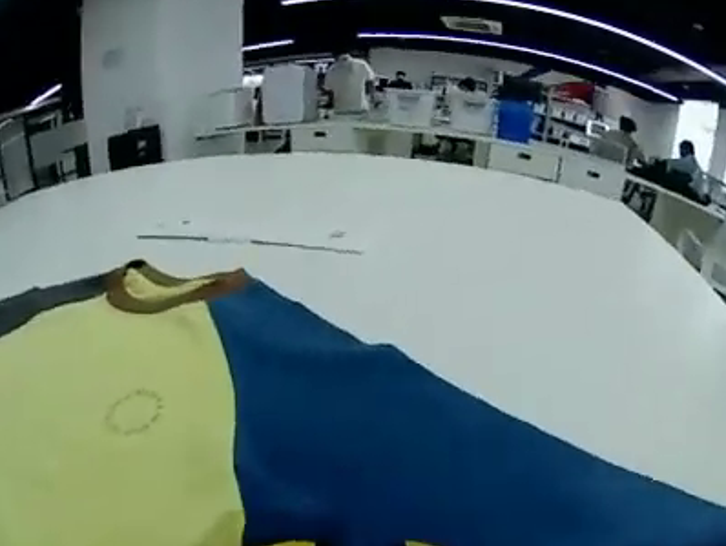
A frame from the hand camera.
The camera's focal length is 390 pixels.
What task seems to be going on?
Folding or laying out a shirt
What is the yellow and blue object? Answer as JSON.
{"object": "shirt"}
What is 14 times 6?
14 times 6 is 84.
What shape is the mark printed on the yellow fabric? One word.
Circle
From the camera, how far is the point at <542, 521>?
~4.3 in
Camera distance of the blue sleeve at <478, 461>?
~5.4 in
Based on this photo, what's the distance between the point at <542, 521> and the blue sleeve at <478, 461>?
~1.5 in
